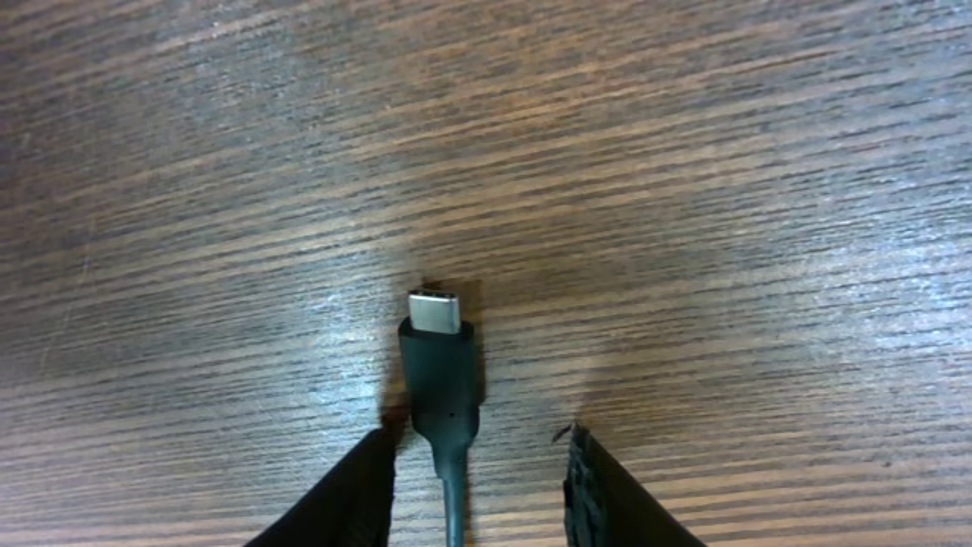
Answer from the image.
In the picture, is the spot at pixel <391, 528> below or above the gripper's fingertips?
below
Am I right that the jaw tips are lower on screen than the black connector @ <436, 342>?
yes
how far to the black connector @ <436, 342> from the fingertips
approx. 1.1in
